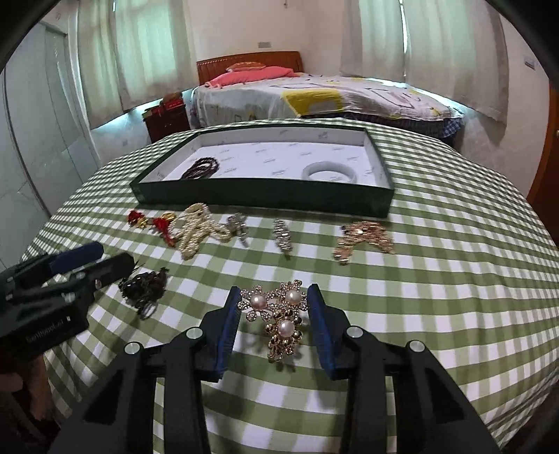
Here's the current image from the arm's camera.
Between pixel (x=258, y=341) and pixel (x=191, y=126), the greater distance from the camera belongs to pixel (x=191, y=126).
Between pixel (x=186, y=224) and pixel (x=356, y=148), the greater distance from the camera belongs to pixel (x=356, y=148).
Between pixel (x=247, y=383) and pixel (x=297, y=107), the greater distance from the camera belongs to pixel (x=297, y=107).
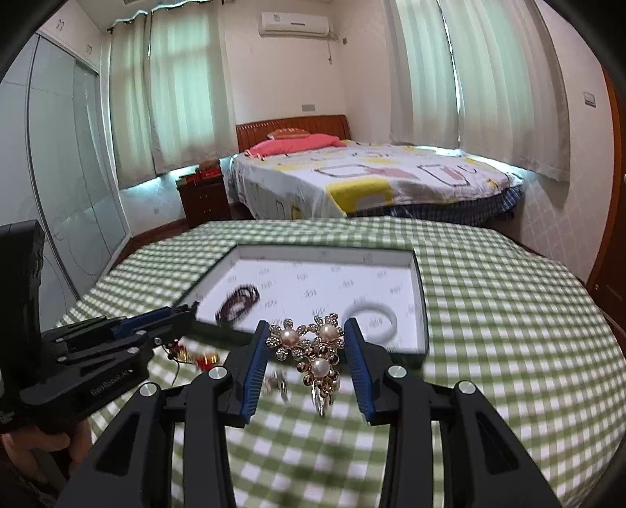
Between pixel (x=498, y=355) and pixel (x=407, y=158), the greater distance from the camera belongs to pixel (x=407, y=158).
Between pixel (x=372, y=161) and pixel (x=167, y=149), the greater distance from the camera belongs to pixel (x=167, y=149).
Between pixel (x=485, y=193) and pixel (x=180, y=86), the greater distance from the camera belongs to pixel (x=180, y=86).
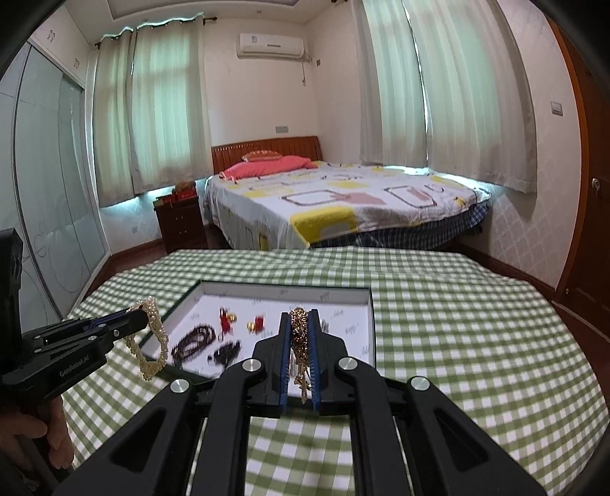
Between pixel (x=211, y=102) and pixel (x=191, y=393), the greater distance from the camera belongs to pixel (x=211, y=102).
Between pixel (x=270, y=427) and pixel (x=242, y=196), the greater distance from the camera belongs to pixel (x=242, y=196).
Between pixel (x=345, y=80) and pixel (x=324, y=208), the greater distance from the camera belongs to pixel (x=345, y=80).
